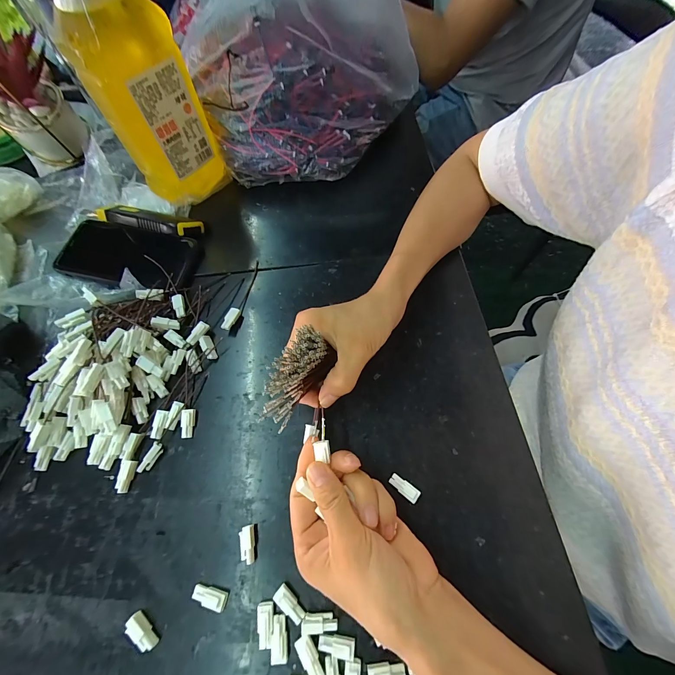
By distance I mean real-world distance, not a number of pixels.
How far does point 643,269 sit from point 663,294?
0.02 metres

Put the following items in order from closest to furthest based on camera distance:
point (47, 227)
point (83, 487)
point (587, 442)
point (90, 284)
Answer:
1. point (587, 442)
2. point (83, 487)
3. point (90, 284)
4. point (47, 227)

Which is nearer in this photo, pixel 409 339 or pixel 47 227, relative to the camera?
pixel 409 339

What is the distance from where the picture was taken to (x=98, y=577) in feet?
0.77

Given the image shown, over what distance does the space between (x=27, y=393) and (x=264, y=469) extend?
23.4 centimetres

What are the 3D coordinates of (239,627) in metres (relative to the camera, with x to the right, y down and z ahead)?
(-0.071, 0.210, 0.218)

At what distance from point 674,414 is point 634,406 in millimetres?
18

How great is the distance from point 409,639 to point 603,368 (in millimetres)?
215

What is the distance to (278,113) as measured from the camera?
35.4cm

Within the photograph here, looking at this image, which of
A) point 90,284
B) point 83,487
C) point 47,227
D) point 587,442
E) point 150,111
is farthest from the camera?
point 47,227

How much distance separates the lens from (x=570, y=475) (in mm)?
254

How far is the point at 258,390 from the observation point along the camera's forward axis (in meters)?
0.29

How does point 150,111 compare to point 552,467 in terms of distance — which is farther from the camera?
point 150,111

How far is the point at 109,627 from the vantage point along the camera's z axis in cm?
22.1

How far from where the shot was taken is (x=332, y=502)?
0.644 feet

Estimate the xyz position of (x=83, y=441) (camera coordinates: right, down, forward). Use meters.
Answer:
(-0.224, 0.092, 0.266)

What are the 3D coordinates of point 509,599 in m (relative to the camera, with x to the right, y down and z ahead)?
(0.124, 0.189, 0.218)

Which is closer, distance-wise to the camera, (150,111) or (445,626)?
(445,626)

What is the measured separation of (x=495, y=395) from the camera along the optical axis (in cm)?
28.1

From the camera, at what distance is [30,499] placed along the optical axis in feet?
0.85

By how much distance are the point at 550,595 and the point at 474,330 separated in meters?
0.21

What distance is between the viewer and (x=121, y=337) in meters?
0.27

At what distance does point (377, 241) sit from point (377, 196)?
77mm
